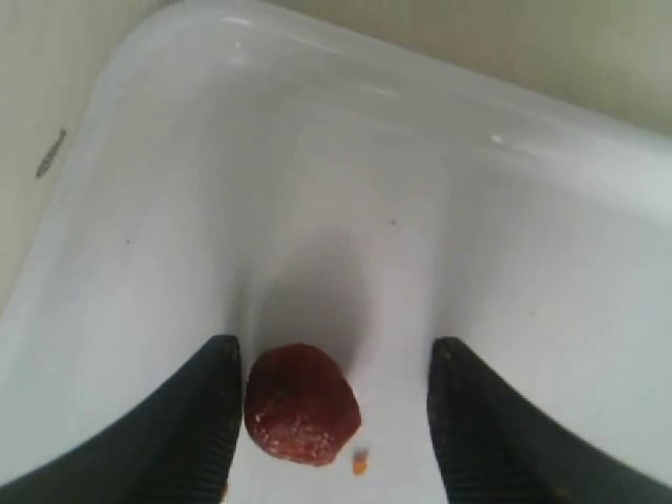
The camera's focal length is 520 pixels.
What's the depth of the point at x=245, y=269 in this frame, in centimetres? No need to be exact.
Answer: Looks like 13 centimetres.
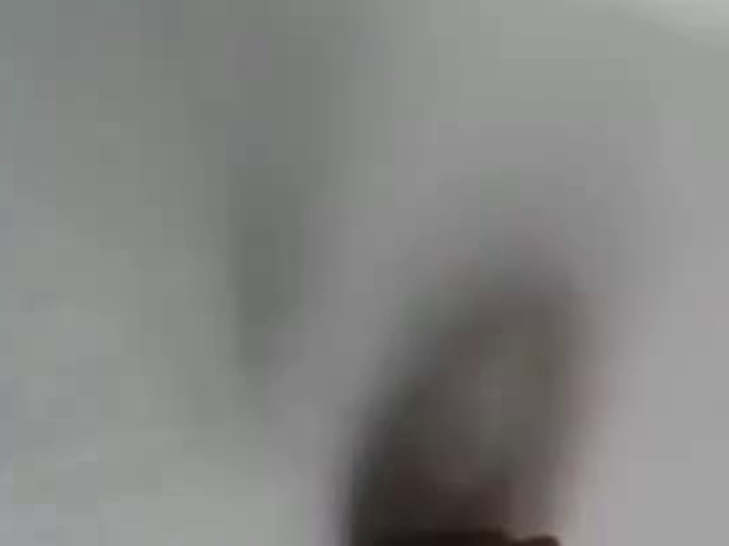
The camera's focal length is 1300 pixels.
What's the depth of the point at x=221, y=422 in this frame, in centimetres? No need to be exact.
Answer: Looks like 13 centimetres.
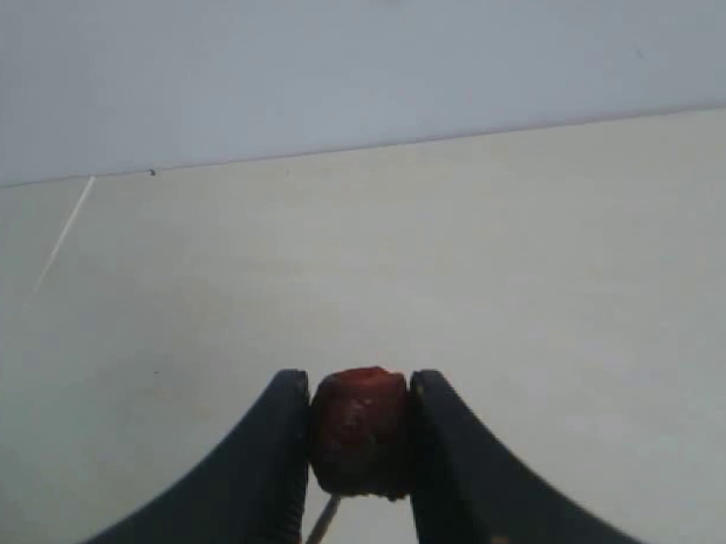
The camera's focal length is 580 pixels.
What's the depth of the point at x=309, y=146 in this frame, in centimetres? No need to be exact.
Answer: Looks like 45 centimetres.
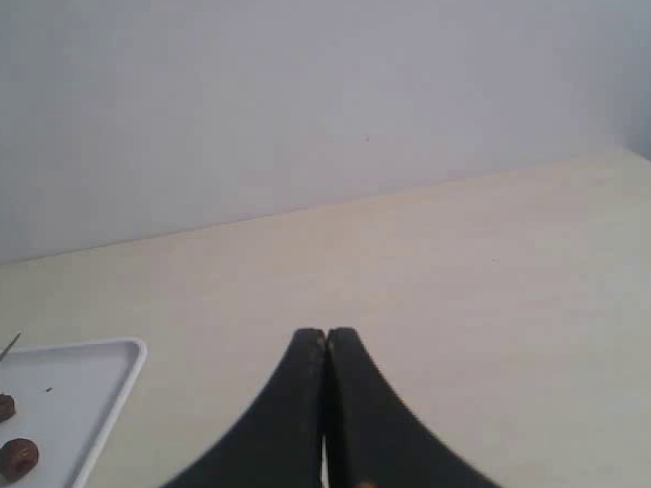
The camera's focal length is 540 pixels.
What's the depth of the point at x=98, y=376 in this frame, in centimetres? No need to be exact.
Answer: Looks like 48 centimetres.
